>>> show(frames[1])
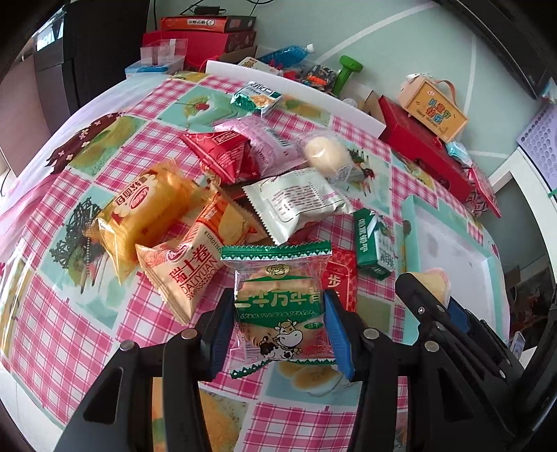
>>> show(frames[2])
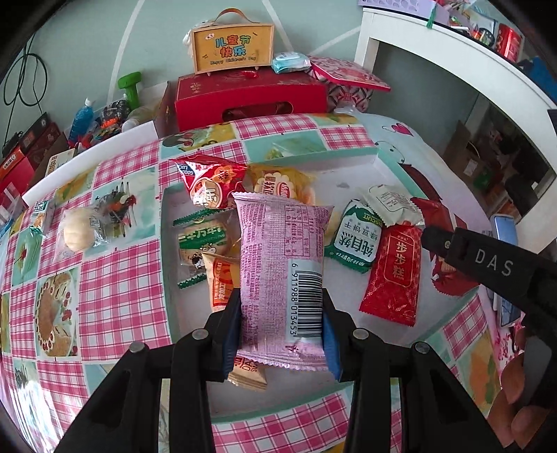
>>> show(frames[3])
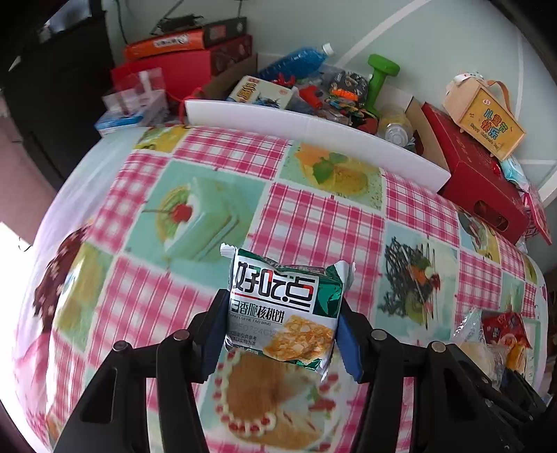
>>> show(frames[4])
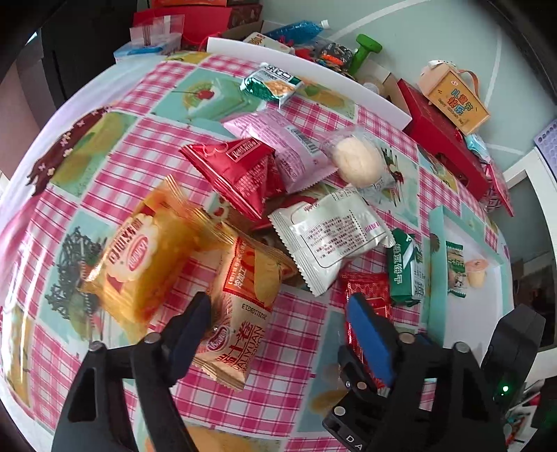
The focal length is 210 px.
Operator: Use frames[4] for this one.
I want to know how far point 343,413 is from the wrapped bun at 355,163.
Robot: 20.8cm
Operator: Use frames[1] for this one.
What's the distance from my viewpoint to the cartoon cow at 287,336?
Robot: 10.7cm
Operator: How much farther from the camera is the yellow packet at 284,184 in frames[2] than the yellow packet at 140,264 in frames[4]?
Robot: 8.6cm
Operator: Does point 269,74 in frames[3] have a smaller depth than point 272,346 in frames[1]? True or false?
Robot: False
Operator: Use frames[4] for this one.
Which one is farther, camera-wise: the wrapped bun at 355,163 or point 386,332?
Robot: The wrapped bun at 355,163
